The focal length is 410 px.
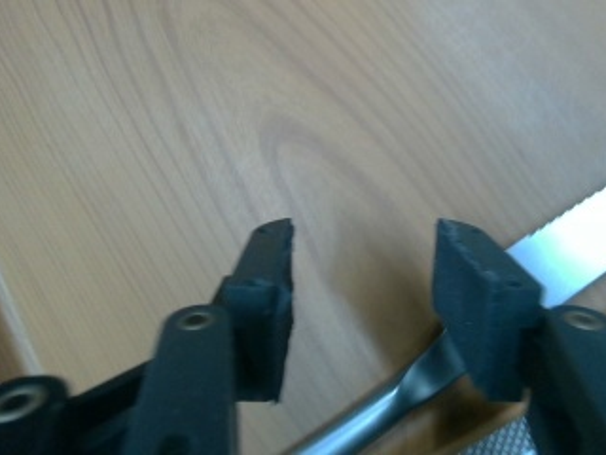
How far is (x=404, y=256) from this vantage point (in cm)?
12.6

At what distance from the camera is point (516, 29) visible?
4.87 inches

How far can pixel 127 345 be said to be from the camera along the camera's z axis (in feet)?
0.520

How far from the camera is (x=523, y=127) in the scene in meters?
0.119

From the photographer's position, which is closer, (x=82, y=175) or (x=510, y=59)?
(x=510, y=59)

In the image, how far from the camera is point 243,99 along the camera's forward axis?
15.1 centimetres

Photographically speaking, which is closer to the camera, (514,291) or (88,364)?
(514,291)

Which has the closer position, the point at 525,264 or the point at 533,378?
the point at 533,378

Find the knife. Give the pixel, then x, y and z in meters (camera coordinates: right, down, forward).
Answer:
(589, 222), at (0.079, -0.001, 0.107)

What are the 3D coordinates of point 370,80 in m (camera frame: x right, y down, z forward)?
(0.023, -0.049, 0.137)

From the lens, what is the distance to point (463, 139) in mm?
125

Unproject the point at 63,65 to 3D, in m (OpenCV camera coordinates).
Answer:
(-0.103, -0.070, 0.182)

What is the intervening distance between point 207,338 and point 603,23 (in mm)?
139

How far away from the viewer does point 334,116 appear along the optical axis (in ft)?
0.457

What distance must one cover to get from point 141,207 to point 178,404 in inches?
4.82

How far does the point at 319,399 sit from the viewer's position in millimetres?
131

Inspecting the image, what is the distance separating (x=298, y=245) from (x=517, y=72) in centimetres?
8.8

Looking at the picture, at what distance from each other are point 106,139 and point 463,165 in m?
0.137
